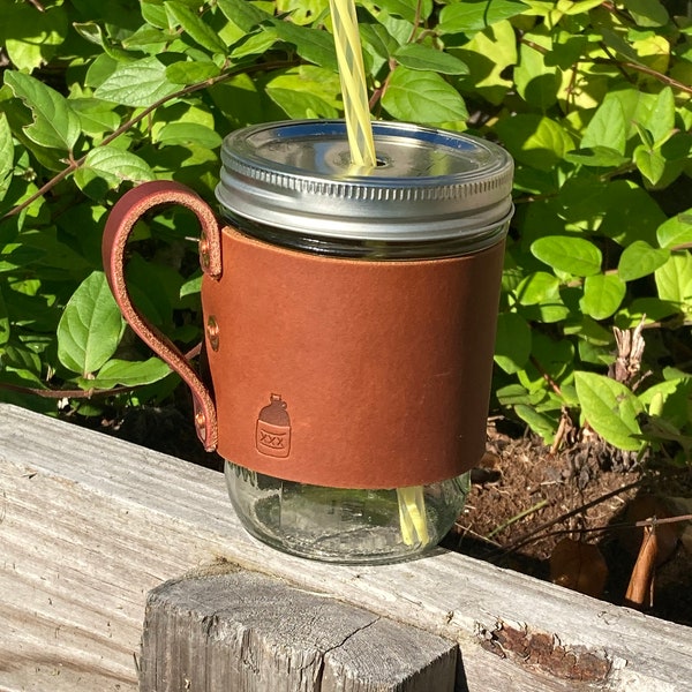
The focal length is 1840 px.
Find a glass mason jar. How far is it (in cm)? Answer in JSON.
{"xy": [362, 228], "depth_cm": 51.9}
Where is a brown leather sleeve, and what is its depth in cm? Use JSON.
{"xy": [352, 362], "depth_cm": 53.8}
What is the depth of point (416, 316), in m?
0.537
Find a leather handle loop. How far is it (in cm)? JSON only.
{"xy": [122, 295], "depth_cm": 55.9}
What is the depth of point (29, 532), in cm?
64.0
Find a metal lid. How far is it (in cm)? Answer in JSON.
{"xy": [373, 198], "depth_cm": 51.5}
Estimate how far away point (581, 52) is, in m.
0.730
